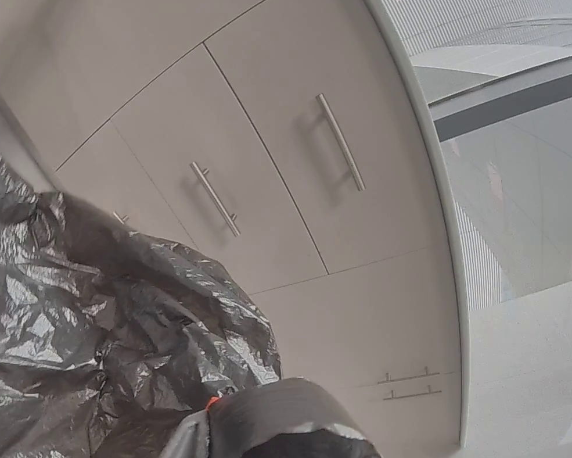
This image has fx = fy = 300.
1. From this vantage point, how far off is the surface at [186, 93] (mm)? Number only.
443
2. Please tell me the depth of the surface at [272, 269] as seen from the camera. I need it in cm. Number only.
59.1
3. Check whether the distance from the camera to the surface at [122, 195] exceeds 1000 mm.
No
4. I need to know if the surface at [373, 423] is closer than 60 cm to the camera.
No
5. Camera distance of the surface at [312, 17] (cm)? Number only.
37.5
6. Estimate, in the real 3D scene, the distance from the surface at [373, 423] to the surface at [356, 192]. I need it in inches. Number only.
28.5
